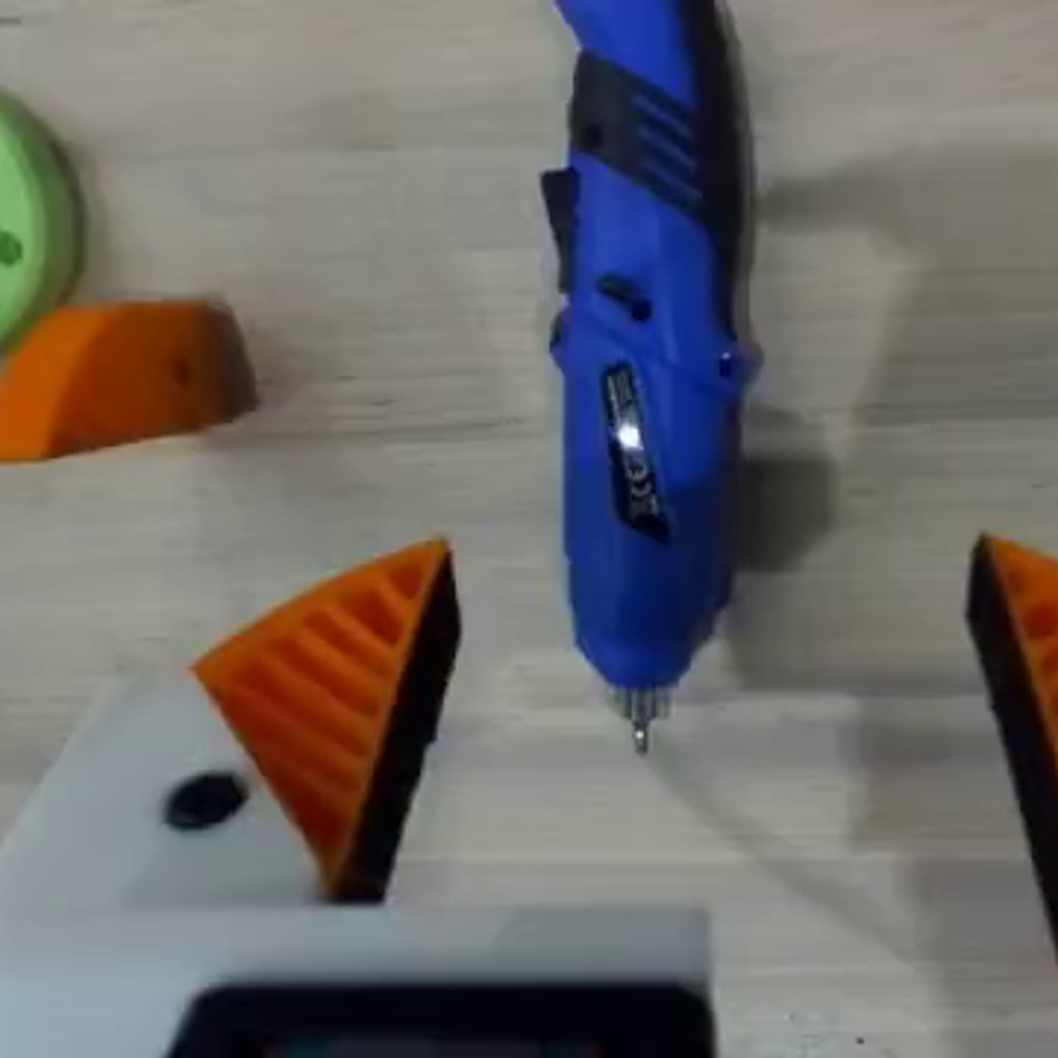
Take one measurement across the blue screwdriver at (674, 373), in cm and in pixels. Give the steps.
Physical size ≈ 5.2 cm
Opposite edges: (565, 379), (750, 370)
Size in the image = √((750 − 565)² + (379 − 370)²) = 185 px
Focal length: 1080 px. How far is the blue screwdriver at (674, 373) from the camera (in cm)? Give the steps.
Distance = focal length × physical size / size in the image = 1080 × 5.2 / 185 = 30.4 cm
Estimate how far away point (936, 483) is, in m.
0.333
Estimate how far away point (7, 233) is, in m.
0.321
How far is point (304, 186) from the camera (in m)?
0.332
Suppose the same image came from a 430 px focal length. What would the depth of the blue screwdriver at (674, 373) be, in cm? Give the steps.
Distance = focal length × physical size / size in the image = 430 × 5.2 / 185 = 12.1 cm
